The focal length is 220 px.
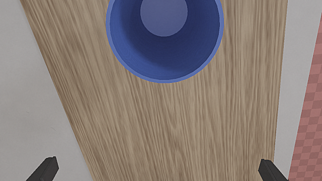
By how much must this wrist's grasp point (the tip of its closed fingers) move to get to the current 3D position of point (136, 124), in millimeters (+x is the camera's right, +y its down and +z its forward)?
(-35, 13, 211)

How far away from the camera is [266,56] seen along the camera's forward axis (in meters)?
0.280

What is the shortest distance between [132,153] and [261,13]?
0.880 ft

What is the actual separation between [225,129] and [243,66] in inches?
4.02

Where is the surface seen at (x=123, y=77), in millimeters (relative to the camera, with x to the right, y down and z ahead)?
(-51, -17, 294)

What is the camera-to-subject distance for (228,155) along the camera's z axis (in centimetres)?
35.2

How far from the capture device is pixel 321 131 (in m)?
1.151

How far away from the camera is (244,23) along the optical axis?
262 millimetres

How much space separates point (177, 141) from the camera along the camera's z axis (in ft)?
1.116

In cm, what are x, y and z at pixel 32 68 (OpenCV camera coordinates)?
(-17.0, -2.9, 29.2)

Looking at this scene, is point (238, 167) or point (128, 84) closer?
point (128, 84)

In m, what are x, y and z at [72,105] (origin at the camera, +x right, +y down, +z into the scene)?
(-0.127, 0.022, 0.314)

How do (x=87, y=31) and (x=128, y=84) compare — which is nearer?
(x=87, y=31)

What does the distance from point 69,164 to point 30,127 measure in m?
0.088

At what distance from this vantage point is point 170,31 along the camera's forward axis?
263 millimetres

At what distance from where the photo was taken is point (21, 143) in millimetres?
347

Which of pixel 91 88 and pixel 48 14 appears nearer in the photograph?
pixel 48 14

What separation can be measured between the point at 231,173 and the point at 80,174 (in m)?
0.256

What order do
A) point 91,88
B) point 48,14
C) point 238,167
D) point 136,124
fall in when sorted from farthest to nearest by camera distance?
point 238,167 > point 136,124 > point 91,88 > point 48,14

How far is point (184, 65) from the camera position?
19.2cm

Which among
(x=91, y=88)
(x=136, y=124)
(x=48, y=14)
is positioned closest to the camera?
(x=48, y=14)

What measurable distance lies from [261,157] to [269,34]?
0.198m

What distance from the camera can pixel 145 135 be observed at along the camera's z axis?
33.6cm

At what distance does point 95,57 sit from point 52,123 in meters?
0.131

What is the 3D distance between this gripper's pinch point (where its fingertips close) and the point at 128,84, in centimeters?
19.3

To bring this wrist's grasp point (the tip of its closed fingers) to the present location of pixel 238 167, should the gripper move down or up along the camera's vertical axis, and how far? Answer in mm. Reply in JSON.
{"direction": "down", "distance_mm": 88}
